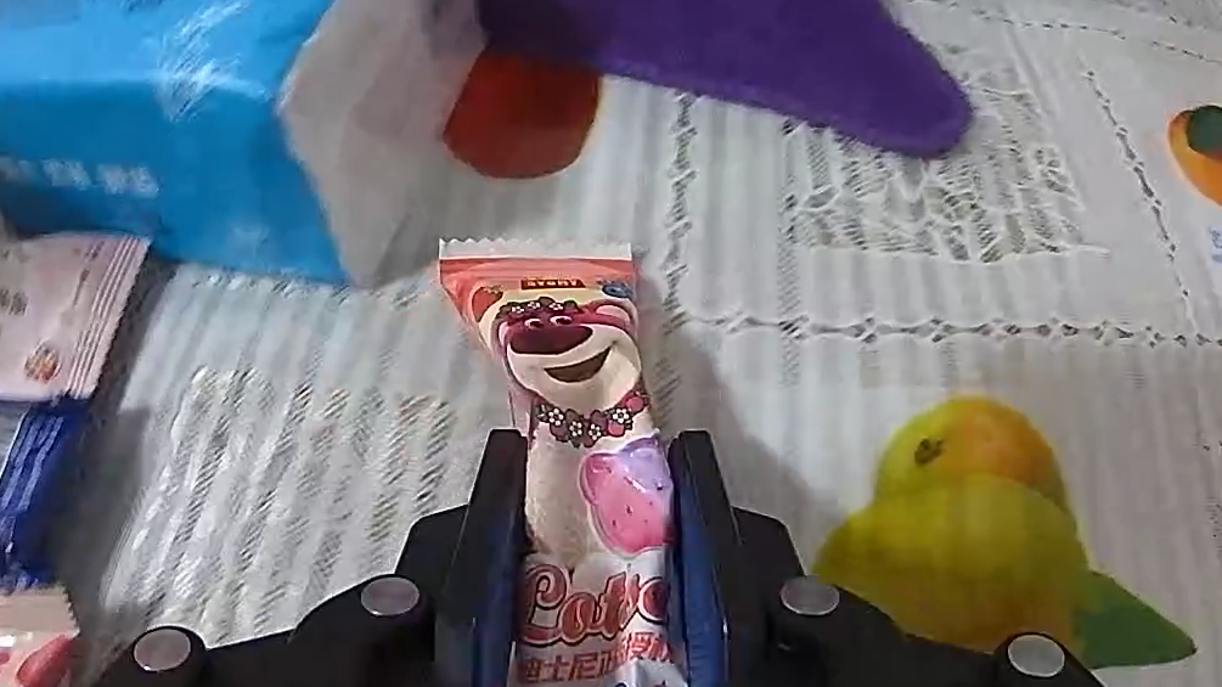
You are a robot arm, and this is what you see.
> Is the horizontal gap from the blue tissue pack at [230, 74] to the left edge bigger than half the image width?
no
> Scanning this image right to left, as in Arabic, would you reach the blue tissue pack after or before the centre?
after
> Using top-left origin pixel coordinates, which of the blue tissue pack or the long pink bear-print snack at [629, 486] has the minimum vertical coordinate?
the blue tissue pack
